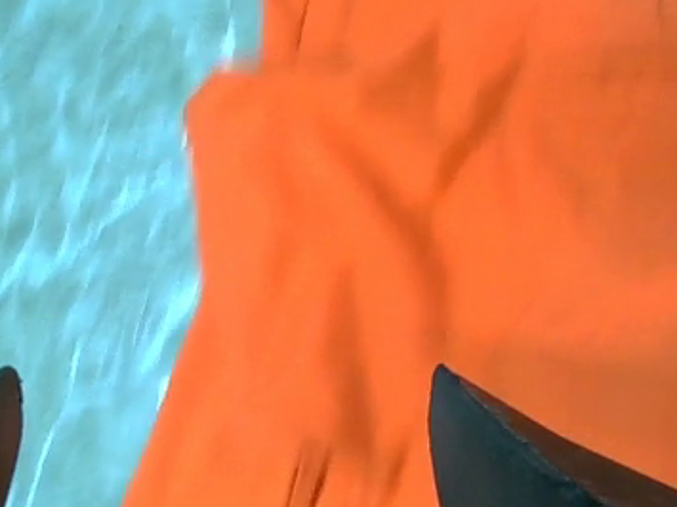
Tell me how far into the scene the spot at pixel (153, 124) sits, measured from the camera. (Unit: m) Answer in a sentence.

The spot at pixel (153, 124) sits 0.324 m from the camera.

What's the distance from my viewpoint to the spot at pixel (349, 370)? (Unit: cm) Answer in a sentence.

The camera sees the spot at pixel (349, 370) at a depth of 27.9 cm.

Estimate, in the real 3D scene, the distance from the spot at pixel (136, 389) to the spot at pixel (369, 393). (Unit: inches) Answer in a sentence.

The segment joining the spot at pixel (136, 389) and the spot at pixel (369, 393) has a length of 4.8 in.

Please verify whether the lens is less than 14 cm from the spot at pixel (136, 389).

No.

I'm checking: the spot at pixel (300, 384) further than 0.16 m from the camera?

Yes.

